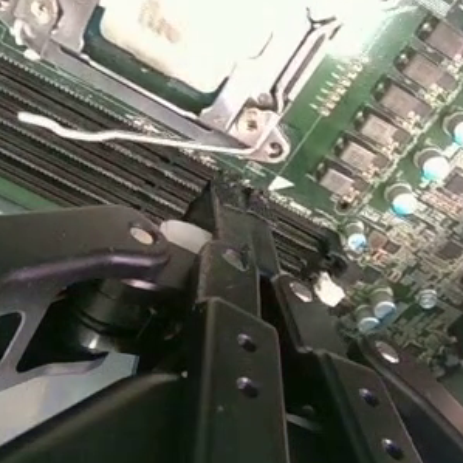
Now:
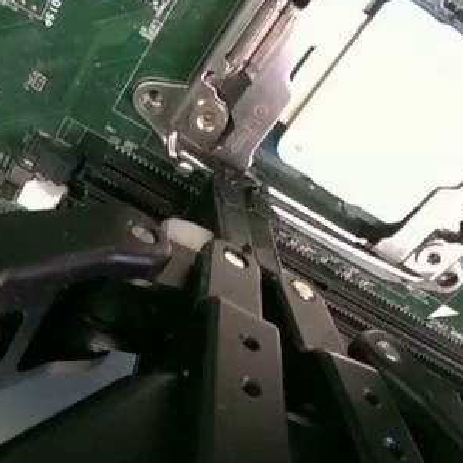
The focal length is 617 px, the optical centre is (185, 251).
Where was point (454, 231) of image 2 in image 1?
[266, 100]
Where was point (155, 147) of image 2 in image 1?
[10, 42]
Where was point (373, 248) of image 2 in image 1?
[200, 120]
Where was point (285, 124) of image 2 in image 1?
[103, 7]
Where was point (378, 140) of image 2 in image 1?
[179, 16]
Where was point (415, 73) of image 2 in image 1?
out of view
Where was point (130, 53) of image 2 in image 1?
out of view
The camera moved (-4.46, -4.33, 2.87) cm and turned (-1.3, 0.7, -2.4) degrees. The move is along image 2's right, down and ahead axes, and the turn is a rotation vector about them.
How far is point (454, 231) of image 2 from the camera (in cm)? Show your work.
Same point in image 1: (266, 100)
Lens distortion: small
Without the rotation = (266, 100) rotated by (1.3, -0.7, 2.4) degrees = (265, 89)
Parallax in x = 265 − 454 = -189 px
Pixels from centre = 265 − 185 = 80 px
Depth = (focal length × move right − pixels from centre × move ahead) ÷ parallax = (617 × (-4.46) − 80 × 2.87) ÷ (-189) = (-2751.82 − 229.6) ÷ (-189) = -2981.42 ÷ (-189) = 15.8 cm
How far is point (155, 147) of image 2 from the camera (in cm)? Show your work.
Same point in image 1: (10, 42)
Lens distortion: small
Without the rotation = (10, 42) rotated by (1.3, -0.7, 2.4) degrees = (10, 18)
Parallax in x = 10 − 155 = -145 px
Pixels from centre = 10 − 185 = -175 px
Depth = (focal length × move right − pixels from centre × move ahead) ÷ parallax = (617 × (-4.46) − (-175) × 2.87) ÷ (-145) = (-2751.82 − (-502.25)) ÷ (-145) = -2249.57 ÷ (-145) = 15.5 cm
